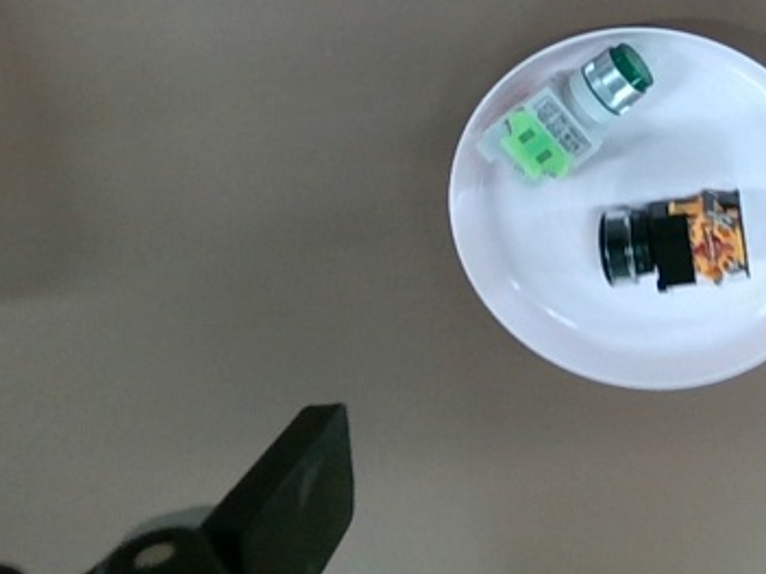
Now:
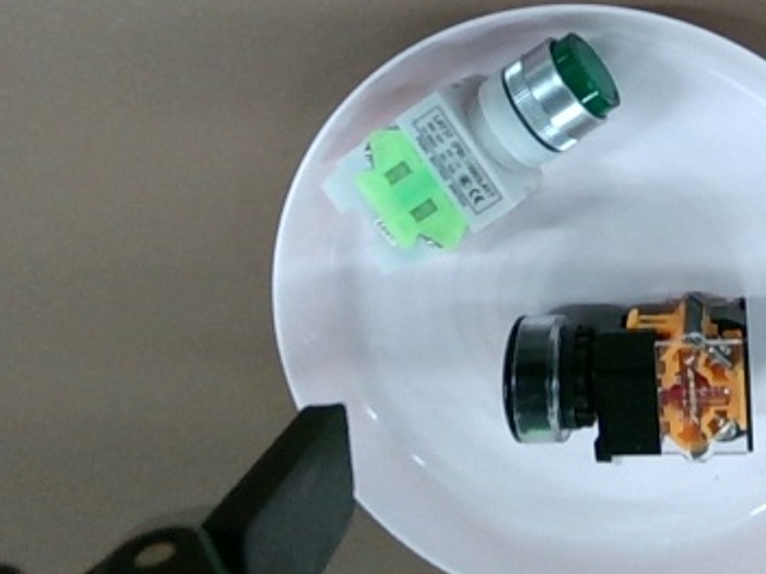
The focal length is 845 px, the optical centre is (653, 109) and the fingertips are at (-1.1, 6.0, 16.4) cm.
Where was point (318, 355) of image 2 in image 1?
[480, 252]
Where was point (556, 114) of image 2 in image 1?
[617, 92]
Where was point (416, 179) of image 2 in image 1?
[538, 138]
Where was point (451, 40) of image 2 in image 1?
[548, 53]
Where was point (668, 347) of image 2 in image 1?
[695, 222]
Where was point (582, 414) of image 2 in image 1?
[647, 265]
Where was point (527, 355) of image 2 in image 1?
[612, 235]
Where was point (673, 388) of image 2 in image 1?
[700, 245]
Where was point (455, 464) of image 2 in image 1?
[572, 309]
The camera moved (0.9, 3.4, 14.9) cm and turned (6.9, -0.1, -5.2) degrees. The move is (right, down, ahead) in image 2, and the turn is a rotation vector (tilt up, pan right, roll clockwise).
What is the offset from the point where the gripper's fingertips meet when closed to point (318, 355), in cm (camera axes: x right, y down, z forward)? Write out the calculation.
Same point in image 1: (480, 252)
Lens distortion: small
Corrected for the turn = (480, 252) rotated by (-6.9, 0.1, 5.2) degrees = (460, 342)
Disparity in x = 460 - 318 = 142 px
Pixels from centre = 460 - 653 = -193 px
Depth = (focal length × move right - pixels from centre × move ahead) / disparity = (845 × 0.9 - (-193) × 14.9) / 142 = (760.5 - (-2875.7)) / 142 = 3636.2 / 142 = 25.6 cm
Right of the camera = (x - centre x) × depth / focal length = (318 - 653) × 25.6 / 845 = -10.1 cm
Down from the camera = (y - centre y) × depth / focal length = (355 - 109) × 25.6 / 845 = 7.5 cm
Offset = (right, down, depth) - fingertips = (-10.1, 7.5, 25.6) - (-1.1, 6.0, 16.4) = (-9.0, 1.5, 9.2) cm
Between the fingers? no
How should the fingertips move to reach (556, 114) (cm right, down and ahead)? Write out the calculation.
Same point in image 1: (617, 92)
Lens distortion: small
Corrected for the turn = (617, 92) rotated by (-6.9, 0.1, 5.2) degrees = (615, 191)
Disparity in y = 191 - 114 = 77 px
Pixels from centre = 191 - 109 = 82 px
Depth = (focal length × move down - pixels from centre × move ahead) / disparity = (845 × 3.4 - 82 × 14.9) / 77 = (2873 - 1221.8) / 77 = 1651.2 / 77 = 21.4 cm
Right of the camera = (x - centre x) × depth / focal length = (556 - 653) × 21.4 / 845 = -2.5 cm
Down from the camera = (y - centre y) × depth / focal length = (114 - 109) × 21.4 / 845 = 0.1 cm
Offset = (right, down, depth) - fingertips = (-2.5, 0.1, 21.4) - (-1.1, 6.0, 16.4) = (-1.4, -5.9, 5.0) cm
Between the fingers? no
